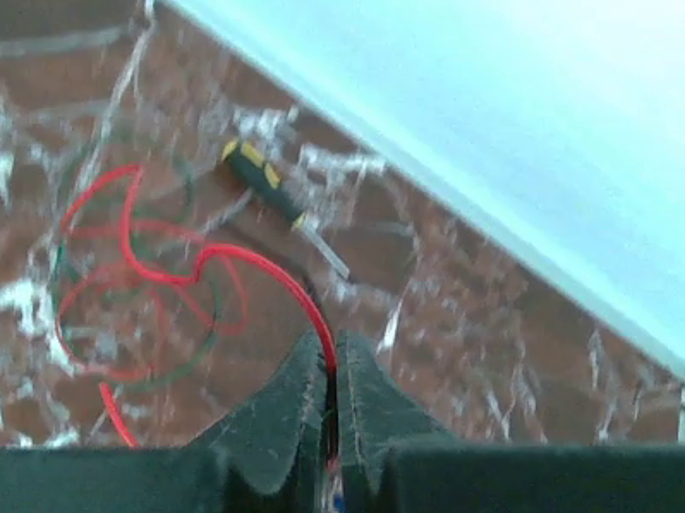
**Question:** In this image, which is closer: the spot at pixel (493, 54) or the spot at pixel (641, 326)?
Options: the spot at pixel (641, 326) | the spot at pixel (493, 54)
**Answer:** the spot at pixel (493, 54)

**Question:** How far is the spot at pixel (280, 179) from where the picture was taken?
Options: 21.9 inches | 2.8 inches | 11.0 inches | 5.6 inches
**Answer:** 21.9 inches

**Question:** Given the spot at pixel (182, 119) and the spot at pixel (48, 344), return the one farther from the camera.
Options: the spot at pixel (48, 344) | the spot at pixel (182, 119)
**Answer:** the spot at pixel (182, 119)

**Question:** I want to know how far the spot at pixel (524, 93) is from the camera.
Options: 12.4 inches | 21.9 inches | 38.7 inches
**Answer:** 21.9 inches

